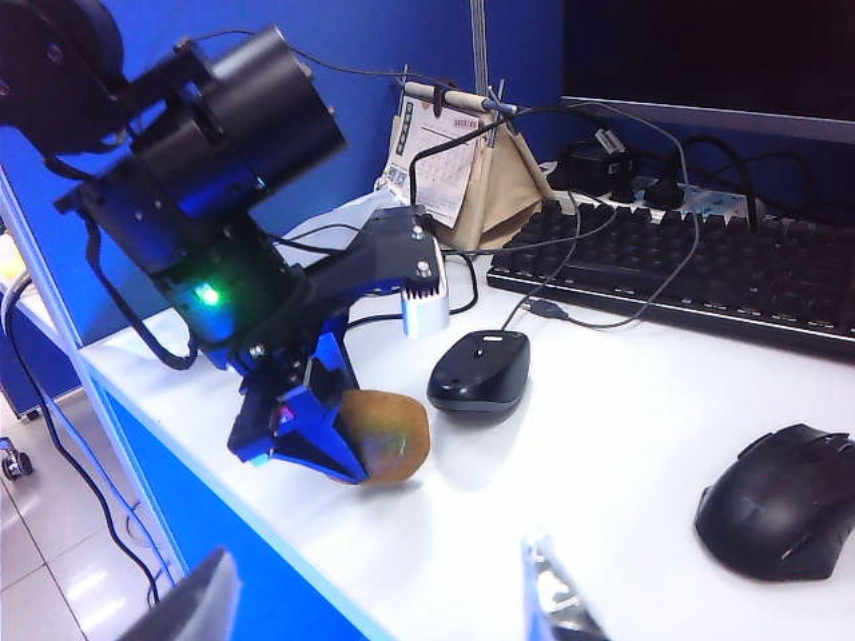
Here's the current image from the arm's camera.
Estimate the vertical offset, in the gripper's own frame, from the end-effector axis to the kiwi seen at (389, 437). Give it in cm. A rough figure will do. 15 cm down
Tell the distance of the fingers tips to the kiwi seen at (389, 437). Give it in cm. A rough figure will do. 24 cm
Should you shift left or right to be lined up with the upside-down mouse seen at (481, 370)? right
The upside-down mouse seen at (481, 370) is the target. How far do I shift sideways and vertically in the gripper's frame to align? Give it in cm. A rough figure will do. 3 cm to the right; 16 cm down
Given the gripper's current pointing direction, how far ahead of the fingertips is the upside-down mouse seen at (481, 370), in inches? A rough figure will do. 10 in
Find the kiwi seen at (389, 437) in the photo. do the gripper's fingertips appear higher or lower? lower
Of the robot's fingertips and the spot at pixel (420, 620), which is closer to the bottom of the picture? the spot at pixel (420, 620)
